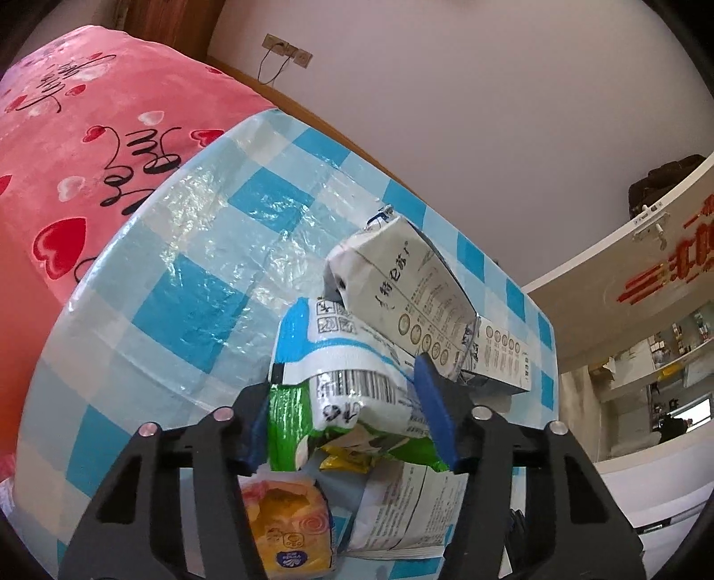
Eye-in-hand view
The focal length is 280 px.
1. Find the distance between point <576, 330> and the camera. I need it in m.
Depth: 1.066 meters.
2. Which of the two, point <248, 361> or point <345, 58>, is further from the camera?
My answer is point <345, 58>.
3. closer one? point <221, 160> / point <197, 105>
It looks like point <221, 160> is nearer.
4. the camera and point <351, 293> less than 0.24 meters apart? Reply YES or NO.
YES
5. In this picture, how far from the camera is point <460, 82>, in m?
I'd say 0.850 meters.
